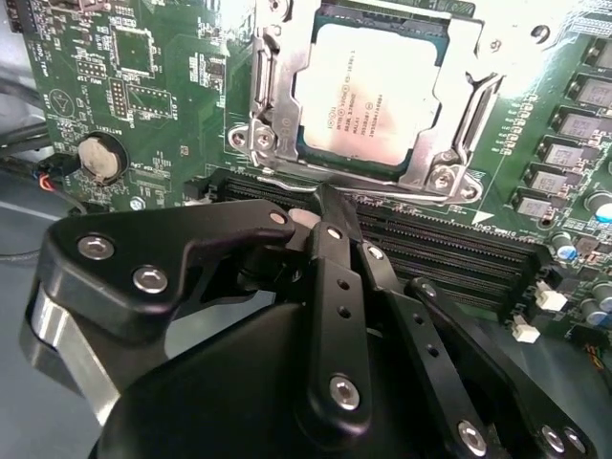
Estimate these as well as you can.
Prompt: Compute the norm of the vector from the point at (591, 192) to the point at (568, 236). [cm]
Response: 2.0 cm

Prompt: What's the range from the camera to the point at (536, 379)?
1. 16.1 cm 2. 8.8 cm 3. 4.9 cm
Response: 1.

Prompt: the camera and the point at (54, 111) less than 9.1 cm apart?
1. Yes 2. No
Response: 2.

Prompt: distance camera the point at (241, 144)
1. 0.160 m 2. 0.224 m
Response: 1.

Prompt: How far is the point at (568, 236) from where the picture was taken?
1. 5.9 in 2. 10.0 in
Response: 1.

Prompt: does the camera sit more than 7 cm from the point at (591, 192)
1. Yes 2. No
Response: 1.

